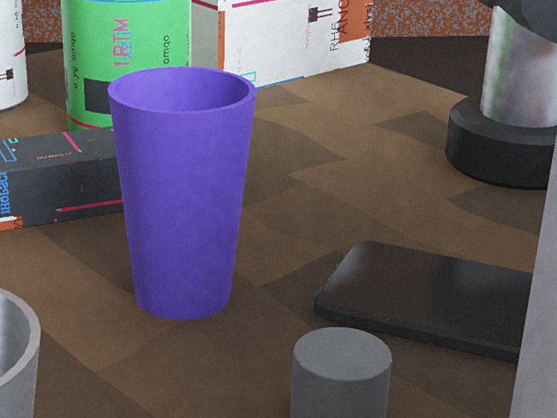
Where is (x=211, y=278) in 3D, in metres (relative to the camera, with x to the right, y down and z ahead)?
(-0.031, 0.032, 0.477)

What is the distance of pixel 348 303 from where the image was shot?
19.16 inches

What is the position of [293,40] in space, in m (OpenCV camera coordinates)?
(0.012, -0.130, 0.802)

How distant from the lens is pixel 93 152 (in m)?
0.57

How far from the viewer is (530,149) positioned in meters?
0.62

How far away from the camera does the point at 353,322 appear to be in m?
0.48

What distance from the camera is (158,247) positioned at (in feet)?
1.52

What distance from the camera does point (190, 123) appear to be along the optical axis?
43.2 cm

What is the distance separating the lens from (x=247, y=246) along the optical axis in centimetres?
55.4

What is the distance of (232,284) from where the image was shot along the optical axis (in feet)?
1.69

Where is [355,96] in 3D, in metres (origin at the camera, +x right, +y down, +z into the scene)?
(0.058, -0.085, 0.788)

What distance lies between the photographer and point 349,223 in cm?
58.5
